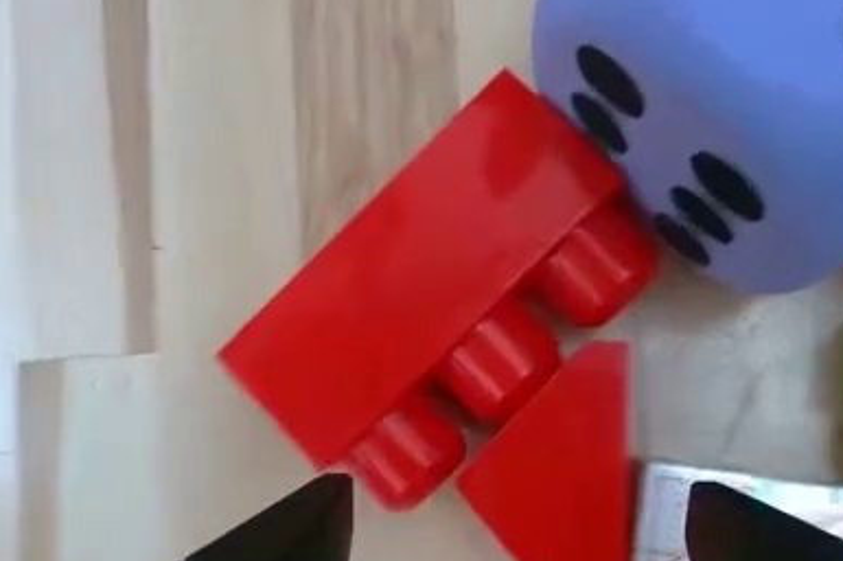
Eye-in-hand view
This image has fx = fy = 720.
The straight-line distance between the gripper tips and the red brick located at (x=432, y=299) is 7 cm.
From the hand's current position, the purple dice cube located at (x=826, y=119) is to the right.
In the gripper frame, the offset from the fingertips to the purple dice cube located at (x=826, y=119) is 5 cm right, 6 cm up and 2 cm forward.
